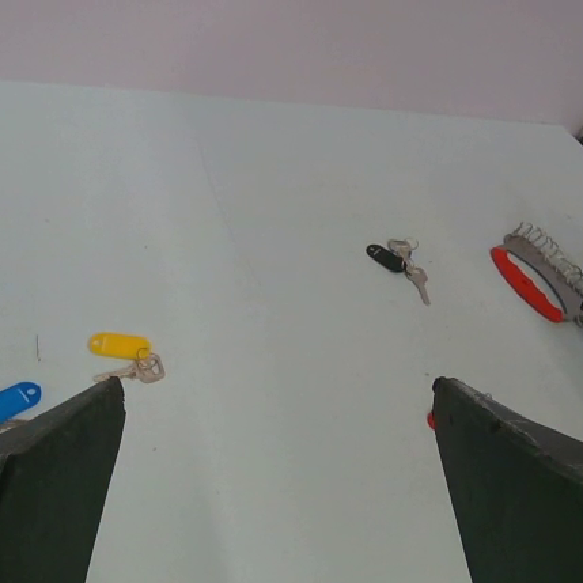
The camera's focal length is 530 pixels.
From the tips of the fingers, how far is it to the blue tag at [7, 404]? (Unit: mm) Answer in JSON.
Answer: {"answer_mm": 295}
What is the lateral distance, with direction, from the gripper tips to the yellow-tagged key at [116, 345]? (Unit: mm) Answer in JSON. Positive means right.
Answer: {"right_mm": -130}
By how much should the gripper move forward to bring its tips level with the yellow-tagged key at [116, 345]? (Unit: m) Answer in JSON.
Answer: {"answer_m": 0.179}
